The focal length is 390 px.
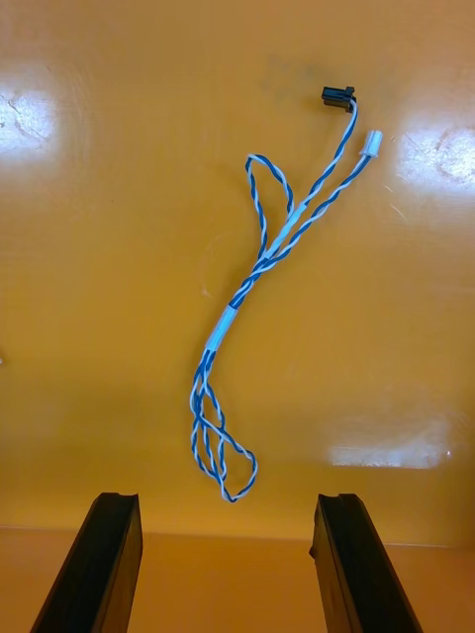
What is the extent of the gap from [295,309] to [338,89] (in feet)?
0.258

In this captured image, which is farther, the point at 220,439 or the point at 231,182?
the point at 220,439

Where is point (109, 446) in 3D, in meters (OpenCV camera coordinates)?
(-0.054, 0.058, 0.174)

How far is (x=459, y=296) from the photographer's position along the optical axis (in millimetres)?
157

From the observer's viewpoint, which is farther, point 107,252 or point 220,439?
point 220,439

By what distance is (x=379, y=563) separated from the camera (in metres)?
0.083

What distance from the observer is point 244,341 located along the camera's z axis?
16.1cm

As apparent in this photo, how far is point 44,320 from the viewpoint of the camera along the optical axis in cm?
15.6

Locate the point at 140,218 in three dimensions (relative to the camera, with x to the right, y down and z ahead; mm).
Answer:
(-33, -37, 146)

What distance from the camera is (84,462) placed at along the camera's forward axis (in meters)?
0.176

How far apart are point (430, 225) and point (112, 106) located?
0.125 meters

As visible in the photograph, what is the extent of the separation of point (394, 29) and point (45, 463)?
22.0 centimetres

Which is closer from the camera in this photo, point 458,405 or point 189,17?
point 189,17

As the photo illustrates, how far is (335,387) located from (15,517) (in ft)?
0.535

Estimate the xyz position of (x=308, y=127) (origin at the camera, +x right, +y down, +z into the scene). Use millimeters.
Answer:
(28, -67, 138)

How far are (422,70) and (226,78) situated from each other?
0.223 feet

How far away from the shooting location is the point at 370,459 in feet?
0.588

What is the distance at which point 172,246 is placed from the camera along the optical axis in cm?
14.9

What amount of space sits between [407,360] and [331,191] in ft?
0.256

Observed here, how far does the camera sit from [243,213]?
0.146 metres

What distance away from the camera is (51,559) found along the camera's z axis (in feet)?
0.575

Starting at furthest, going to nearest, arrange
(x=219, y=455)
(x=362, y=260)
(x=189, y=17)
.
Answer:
(x=219, y=455) → (x=362, y=260) → (x=189, y=17)

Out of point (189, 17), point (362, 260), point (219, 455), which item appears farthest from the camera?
point (219, 455)
